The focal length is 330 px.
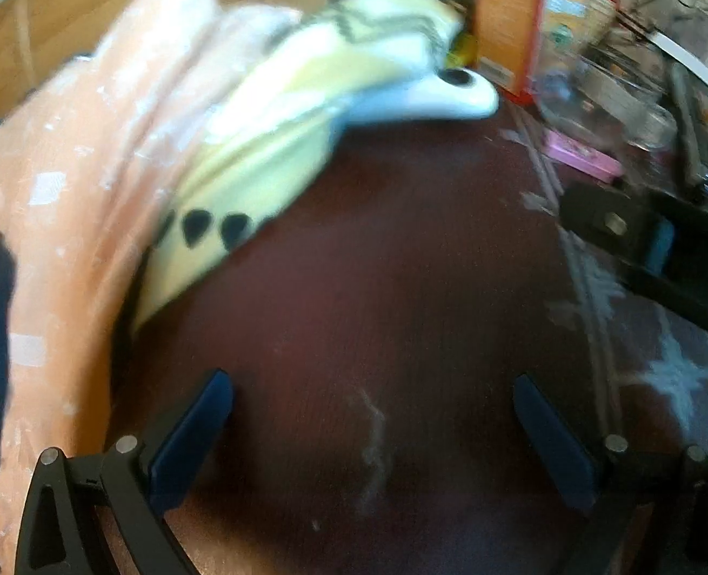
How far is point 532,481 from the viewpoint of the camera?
10.3 cm

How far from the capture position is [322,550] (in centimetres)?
9.6

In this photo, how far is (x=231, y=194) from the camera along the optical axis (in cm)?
16.9

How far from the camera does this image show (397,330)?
14.6 cm

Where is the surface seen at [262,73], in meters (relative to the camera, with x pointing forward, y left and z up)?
(0.180, 0.063, 0.139)

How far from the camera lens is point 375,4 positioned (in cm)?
21.7

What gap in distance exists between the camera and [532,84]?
243 mm

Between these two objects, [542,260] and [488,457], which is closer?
[488,457]

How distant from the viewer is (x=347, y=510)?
0.346 feet

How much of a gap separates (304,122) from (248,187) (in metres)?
0.05

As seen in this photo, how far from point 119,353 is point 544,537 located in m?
0.22

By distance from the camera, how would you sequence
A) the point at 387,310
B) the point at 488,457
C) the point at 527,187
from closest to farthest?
the point at 488,457 → the point at 387,310 → the point at 527,187

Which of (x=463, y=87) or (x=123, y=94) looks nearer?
(x=123, y=94)

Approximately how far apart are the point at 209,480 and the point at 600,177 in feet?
1.03

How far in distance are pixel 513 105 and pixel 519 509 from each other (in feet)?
1.09

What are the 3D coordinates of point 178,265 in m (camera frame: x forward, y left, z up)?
(0.160, 0.094, 0.011)

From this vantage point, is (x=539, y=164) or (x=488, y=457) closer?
(x=488, y=457)

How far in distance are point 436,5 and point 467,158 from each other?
0.20m

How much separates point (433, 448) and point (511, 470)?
34 millimetres

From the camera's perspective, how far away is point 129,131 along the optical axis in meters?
0.15

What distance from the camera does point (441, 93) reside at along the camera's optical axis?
0.21 m

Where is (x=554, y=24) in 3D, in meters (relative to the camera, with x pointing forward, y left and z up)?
(0.187, -0.177, 0.238)

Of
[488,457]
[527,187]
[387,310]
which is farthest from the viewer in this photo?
[527,187]
